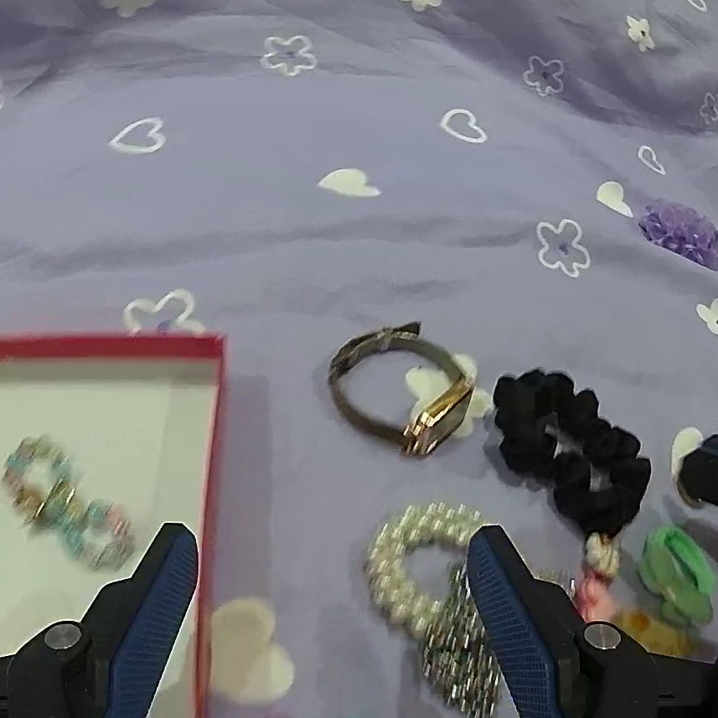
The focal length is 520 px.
What's the z-distance of the watch at (441, 415) from the camera? -> 21 centimetres
I'd like the distance from the camera to the black ruffled fabric scrunchie at (554, 435). -> 21 centimetres
Edge to edge, how wide is the watch at (441, 415)? -> 6 centimetres
Distance from the black ruffled fabric scrunchie at (554, 435) to the lilac bedspread at (288, 102)? -> 29 centimetres
